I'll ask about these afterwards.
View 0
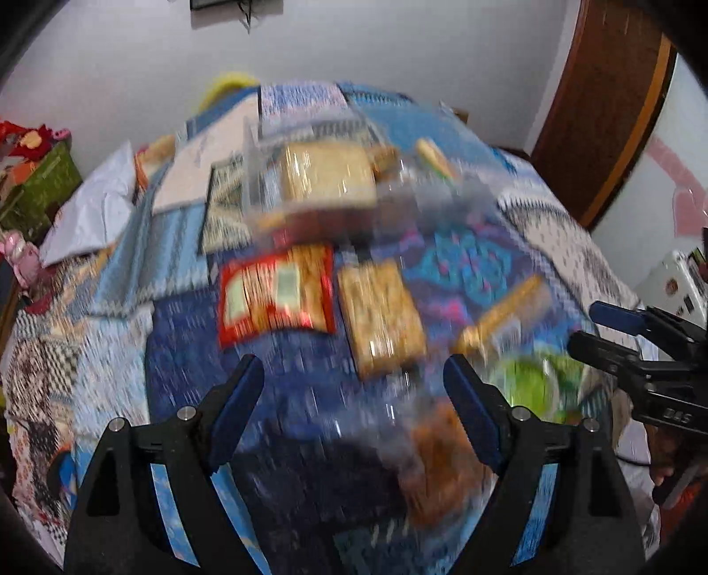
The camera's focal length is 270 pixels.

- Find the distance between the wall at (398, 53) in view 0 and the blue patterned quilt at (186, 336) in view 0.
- Roughly 1.518 metres.
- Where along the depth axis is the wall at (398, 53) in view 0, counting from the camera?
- Roughly 1.002 metres.
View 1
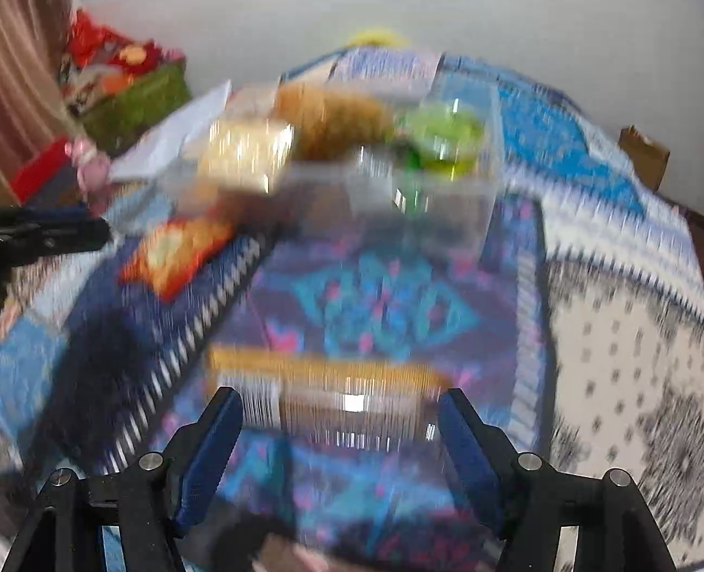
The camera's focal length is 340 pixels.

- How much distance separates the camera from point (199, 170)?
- Roughly 0.232 metres.
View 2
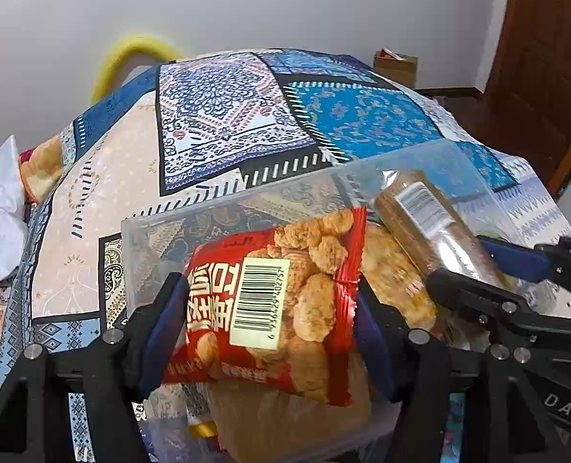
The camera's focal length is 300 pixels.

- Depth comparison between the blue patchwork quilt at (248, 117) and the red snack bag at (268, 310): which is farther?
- The blue patchwork quilt.
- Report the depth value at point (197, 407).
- Roughly 0.142 metres.
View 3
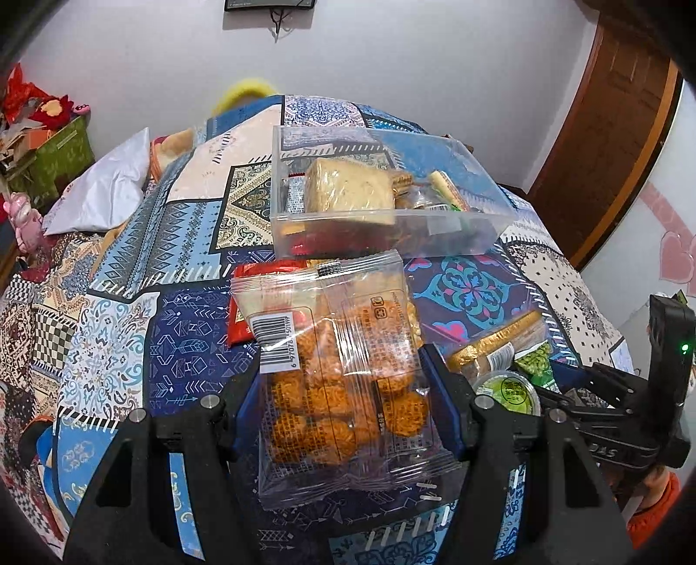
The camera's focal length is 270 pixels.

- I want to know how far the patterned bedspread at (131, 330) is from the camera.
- Roughly 0.184 metres.
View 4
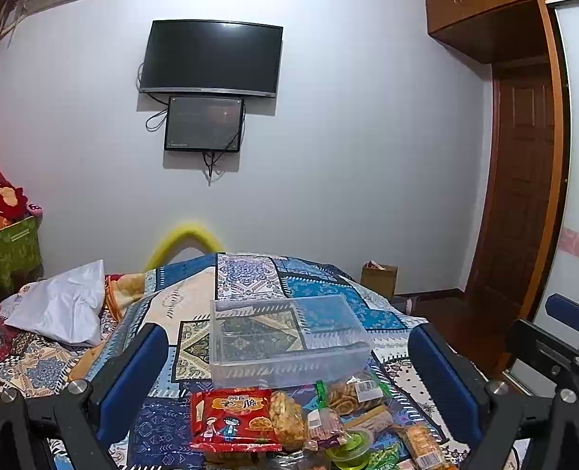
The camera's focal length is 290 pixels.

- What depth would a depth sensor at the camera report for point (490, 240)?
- Roughly 1.842 metres.
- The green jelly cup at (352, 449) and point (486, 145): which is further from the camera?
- Point (486, 145).
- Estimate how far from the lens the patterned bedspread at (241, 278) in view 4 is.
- Roughly 0.736 metres.
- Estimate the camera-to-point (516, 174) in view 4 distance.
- Roughly 1.572 metres.
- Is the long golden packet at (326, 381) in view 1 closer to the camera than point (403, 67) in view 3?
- Yes.
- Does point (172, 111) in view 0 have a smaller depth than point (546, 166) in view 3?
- Yes.
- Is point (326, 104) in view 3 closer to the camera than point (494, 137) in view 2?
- Yes.
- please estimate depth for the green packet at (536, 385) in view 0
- Roughly 0.134 metres.
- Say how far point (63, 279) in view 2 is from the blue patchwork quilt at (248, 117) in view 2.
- Roughly 0.275 metres.
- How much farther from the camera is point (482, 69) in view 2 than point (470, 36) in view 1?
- 0.539 metres.
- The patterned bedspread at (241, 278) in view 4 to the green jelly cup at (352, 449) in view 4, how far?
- Roughly 0.544 metres.
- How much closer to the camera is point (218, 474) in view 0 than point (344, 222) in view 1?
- 0.099 metres.
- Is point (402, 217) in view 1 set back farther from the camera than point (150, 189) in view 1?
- No.
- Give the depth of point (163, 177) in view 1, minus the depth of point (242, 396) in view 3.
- 0.159 metres.
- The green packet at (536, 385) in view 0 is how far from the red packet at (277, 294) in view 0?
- Roughly 0.186 metres.
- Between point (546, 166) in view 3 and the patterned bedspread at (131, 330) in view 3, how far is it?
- Roughly 2.428 metres.
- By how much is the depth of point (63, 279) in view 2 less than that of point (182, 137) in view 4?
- 1.093 metres.
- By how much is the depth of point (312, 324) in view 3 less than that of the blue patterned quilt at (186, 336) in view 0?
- 0.083 metres.
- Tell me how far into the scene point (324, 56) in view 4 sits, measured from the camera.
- Roughly 1.445 metres.
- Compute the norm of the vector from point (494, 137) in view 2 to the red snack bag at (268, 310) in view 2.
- Roughly 1.924 metres.
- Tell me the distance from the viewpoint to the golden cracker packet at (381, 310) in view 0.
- Roughly 0.177 metres.
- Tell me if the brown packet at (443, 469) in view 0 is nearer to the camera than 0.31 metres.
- Yes.
